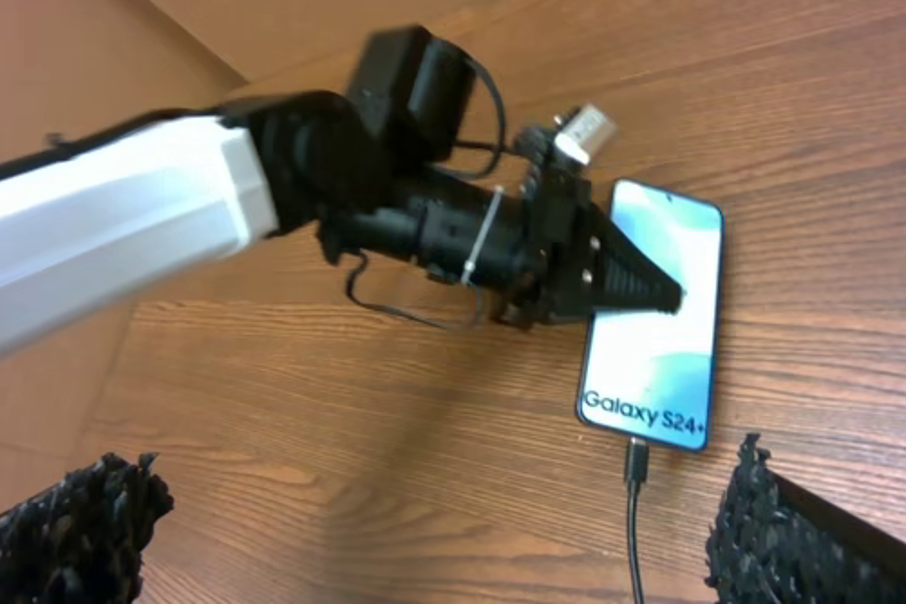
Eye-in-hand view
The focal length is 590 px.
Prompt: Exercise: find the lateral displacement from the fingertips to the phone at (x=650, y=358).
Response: It comes to 12.3cm right.

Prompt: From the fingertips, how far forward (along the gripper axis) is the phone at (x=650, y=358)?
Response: 22.8cm.

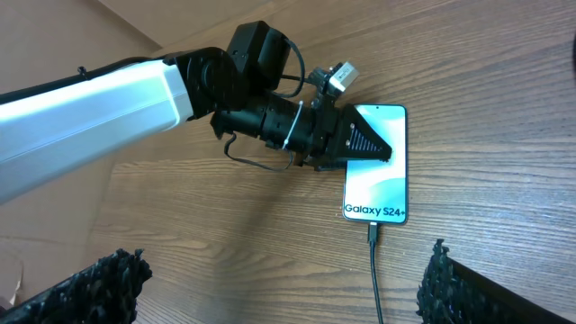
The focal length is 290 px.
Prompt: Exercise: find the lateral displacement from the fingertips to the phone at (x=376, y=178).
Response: It comes to 11.6cm right.

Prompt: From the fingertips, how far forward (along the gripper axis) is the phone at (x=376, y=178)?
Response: 26.3cm.

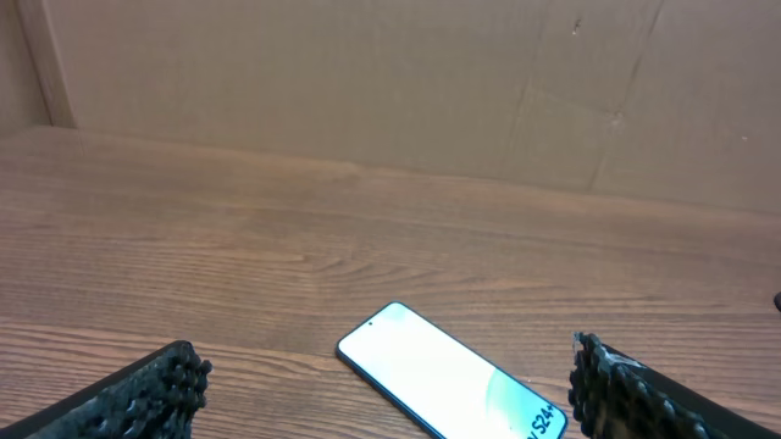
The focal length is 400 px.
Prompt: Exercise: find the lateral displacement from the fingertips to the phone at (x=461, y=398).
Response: It comes to 4.8cm right.

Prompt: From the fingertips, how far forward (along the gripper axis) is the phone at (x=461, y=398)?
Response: 11.9cm.

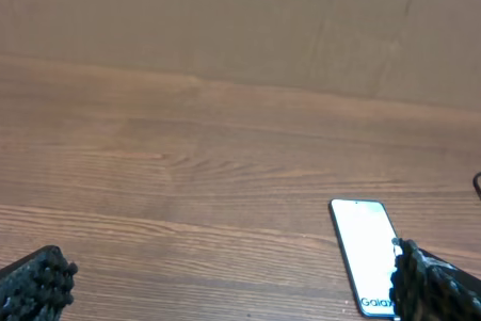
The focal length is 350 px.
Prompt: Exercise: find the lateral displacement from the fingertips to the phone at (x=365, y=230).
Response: It comes to 16.5cm right.

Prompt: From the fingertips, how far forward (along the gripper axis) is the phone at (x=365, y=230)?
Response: 27.3cm.

